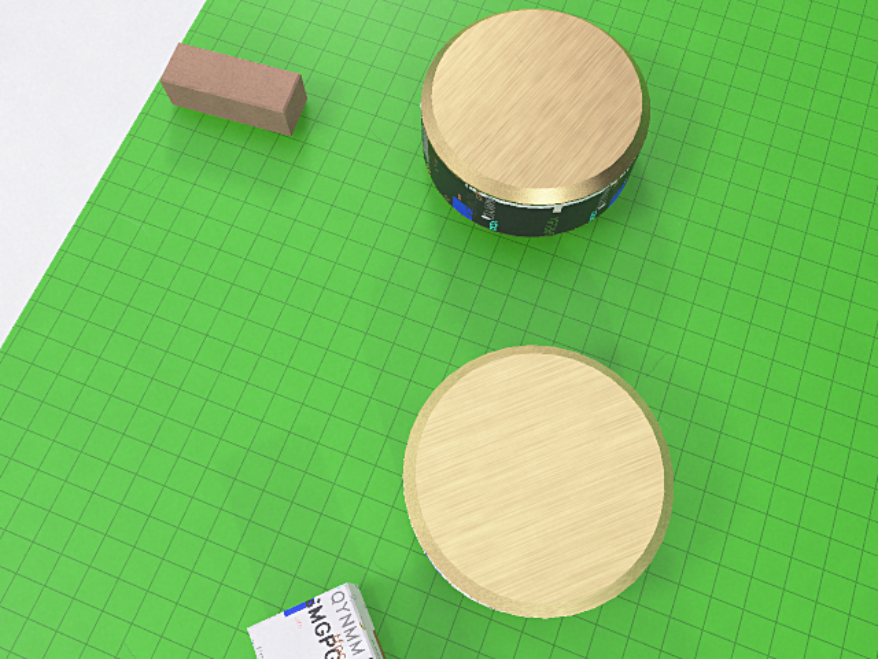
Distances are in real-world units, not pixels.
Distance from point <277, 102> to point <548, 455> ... 17.2 cm
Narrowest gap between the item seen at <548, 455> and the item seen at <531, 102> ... 5.2 cm
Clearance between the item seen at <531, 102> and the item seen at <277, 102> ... 5.1 cm
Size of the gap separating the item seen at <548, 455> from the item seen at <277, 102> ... 12.6 cm
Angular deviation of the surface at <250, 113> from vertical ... 0 degrees
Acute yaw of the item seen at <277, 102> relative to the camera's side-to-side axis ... 17 degrees
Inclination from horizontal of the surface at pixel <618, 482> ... 0 degrees
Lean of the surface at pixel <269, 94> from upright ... 90 degrees
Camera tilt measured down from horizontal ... 71 degrees
